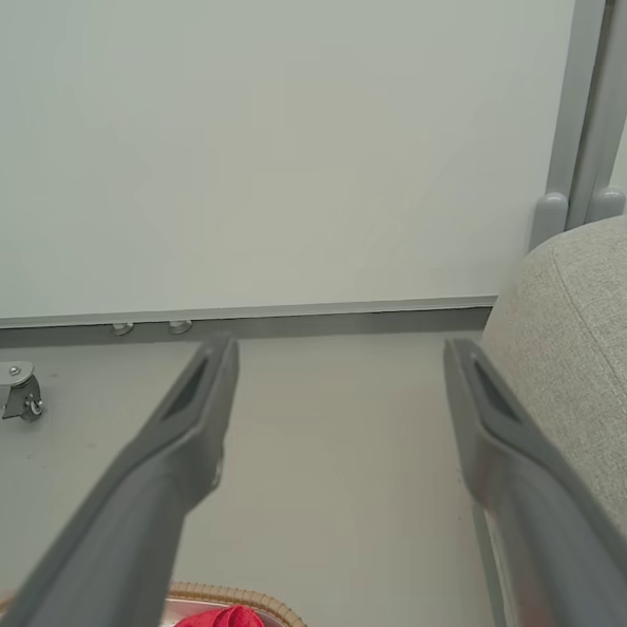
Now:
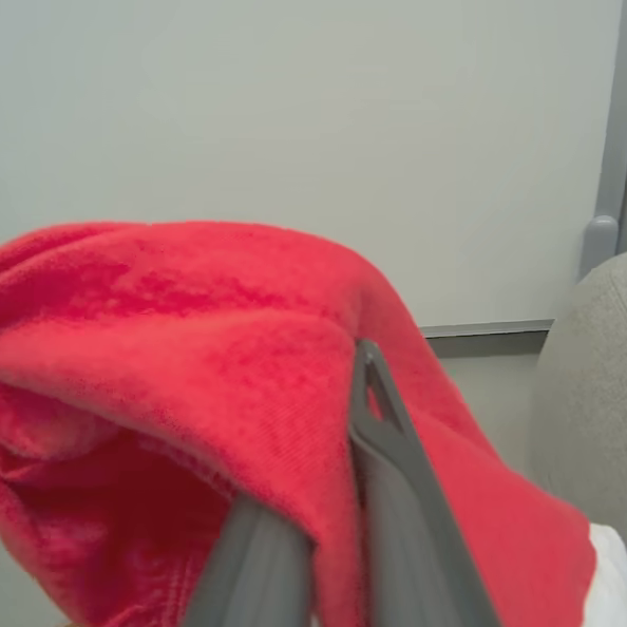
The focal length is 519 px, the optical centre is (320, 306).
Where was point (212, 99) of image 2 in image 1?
[152, 54]
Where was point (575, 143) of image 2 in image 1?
[528, 116]
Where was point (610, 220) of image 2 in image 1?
[560, 197]
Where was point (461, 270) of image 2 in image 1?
[412, 244]
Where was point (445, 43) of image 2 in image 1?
[399, 5]
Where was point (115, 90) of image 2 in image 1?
[45, 40]
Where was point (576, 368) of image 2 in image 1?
[515, 347]
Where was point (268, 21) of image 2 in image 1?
out of view
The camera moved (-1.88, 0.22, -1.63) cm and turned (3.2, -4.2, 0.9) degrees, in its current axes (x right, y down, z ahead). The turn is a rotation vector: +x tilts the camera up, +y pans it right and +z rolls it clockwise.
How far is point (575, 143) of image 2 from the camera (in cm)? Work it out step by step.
Match in image 1: (528, 116)
Lens distortion: small
Without the rotation = (528, 116) rotated by (-3.2, 4.2, -0.9) degrees = (566, 139)
Shift in x = 566 - 575 = -9 px, too small to triangulate
Depth by eye ≈ 57.9 cm
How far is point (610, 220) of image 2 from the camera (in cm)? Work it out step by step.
Match in image 1: (560, 197)
Lens distortion: small
Without the rotation = (560, 197) rotated by (-3.2, 4.2, -0.9) degrees = (603, 219)
Shift in x = 603 - 610 = -7 px, too small to triangulate
Depth by eye ≈ 61.5 cm
